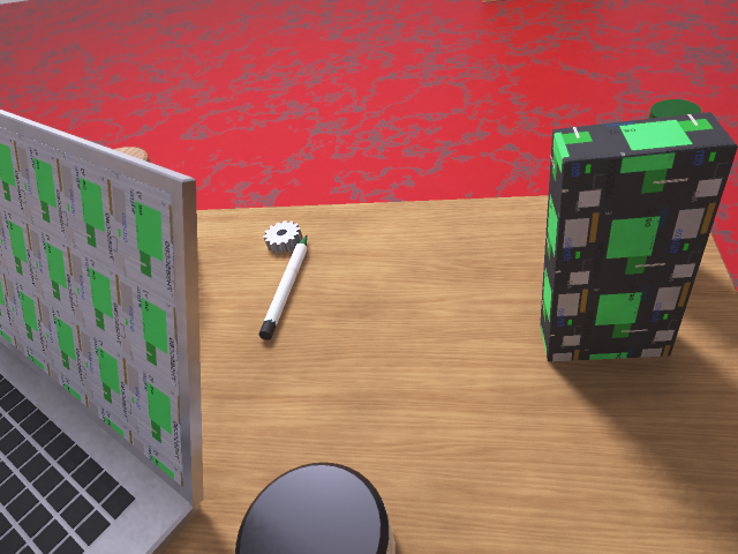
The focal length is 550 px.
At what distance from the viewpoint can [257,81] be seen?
275.8cm

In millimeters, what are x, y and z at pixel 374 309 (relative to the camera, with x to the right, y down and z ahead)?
(4, 27, 458)

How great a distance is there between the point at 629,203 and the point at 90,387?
370mm

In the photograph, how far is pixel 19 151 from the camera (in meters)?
0.365

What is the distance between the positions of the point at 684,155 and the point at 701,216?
44 millimetres

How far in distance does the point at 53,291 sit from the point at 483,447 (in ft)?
1.027

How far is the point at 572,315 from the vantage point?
0.356 m

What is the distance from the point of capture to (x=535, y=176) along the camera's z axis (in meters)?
1.795

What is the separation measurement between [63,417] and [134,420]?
0.296 feet

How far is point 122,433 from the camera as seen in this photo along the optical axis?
0.380 m

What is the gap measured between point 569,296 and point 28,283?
386 millimetres

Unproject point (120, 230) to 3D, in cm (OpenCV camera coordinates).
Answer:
(-13.9, -2.6, 31.1)

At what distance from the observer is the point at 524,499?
1.065 ft

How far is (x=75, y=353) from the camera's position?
1.295 ft

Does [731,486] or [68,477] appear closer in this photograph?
[731,486]

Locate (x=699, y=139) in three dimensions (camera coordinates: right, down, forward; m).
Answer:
(0.166, -0.069, 0.275)

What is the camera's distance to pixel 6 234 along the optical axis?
416 mm

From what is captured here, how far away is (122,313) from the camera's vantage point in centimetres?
33.5

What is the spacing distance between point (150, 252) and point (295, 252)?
221 mm

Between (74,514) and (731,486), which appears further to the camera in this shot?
(74,514)
